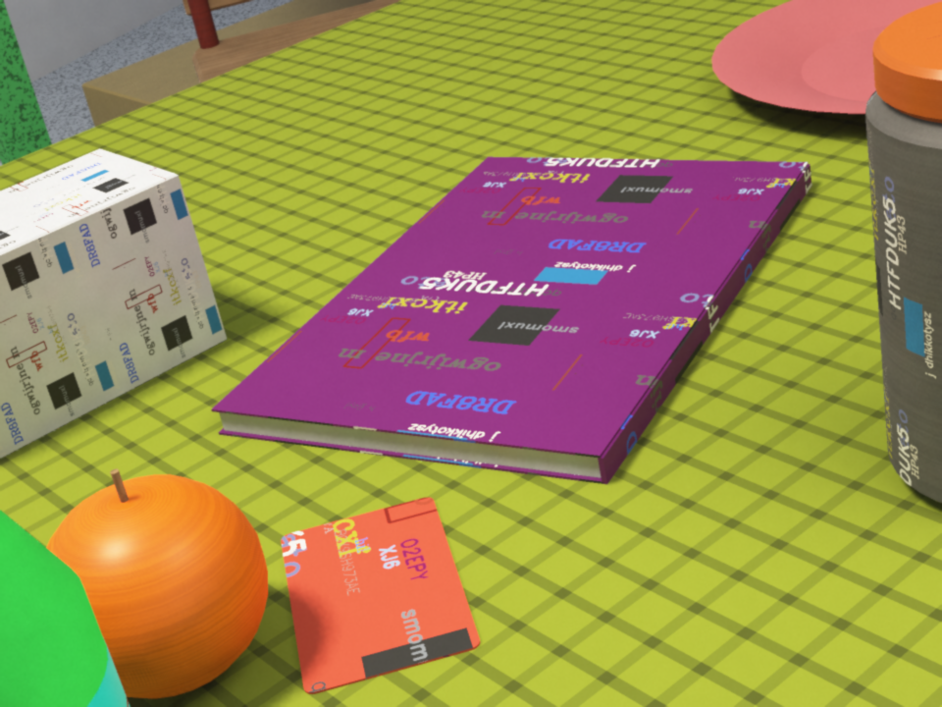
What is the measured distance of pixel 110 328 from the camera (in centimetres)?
62.9

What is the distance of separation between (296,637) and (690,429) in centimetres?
15.8

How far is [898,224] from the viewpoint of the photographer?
43.1cm

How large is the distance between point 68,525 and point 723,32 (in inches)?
23.01

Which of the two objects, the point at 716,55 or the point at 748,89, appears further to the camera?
the point at 716,55

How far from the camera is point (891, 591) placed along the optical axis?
1.452ft

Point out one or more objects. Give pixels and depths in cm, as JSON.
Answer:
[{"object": "book", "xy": [526, 316], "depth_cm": 61.0}]

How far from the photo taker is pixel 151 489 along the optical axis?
1.472 feet

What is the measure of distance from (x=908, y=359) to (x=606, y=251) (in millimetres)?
214

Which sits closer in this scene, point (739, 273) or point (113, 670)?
point (113, 670)

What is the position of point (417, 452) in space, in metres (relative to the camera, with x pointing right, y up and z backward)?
(-0.019, -0.036, -0.554)

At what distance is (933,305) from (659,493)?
0.117 meters

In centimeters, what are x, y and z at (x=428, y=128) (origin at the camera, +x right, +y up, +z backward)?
(-2.4, 12.6, -85.8)

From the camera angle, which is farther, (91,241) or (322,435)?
(91,241)

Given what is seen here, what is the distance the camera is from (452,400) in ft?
1.846

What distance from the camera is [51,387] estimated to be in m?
0.618

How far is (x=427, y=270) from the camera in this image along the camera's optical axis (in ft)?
2.182

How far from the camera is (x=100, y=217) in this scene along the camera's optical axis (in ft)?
2.010
